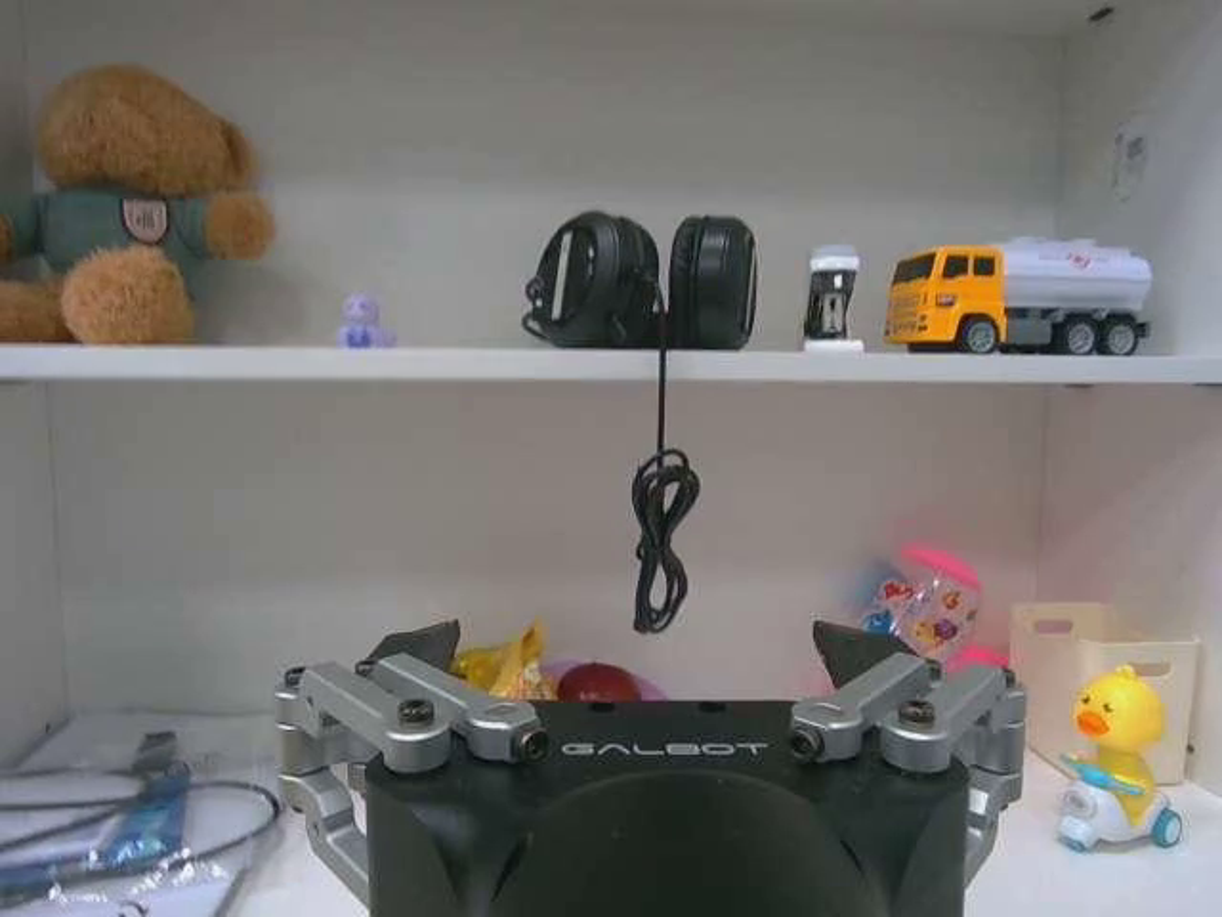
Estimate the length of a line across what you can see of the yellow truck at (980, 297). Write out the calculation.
Real span ≈ 20.1 cm
Edge pixels: (889, 296), (1146, 299)
Span in pixels = √((1146 - 889)² + (299 - 296)²) = 257 px
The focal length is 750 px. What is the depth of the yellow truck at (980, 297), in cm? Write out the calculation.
Depth = focal length · real span / span in pixels = 750 · 20.1 / 257 = 58.7 cm
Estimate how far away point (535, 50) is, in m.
0.674
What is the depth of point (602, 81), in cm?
68.4
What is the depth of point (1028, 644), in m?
0.667
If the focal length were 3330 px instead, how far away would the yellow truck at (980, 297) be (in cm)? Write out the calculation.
Depth = focal length · real span / span in pixels = 3330 · 20.1 / 257 = 260.4 cm
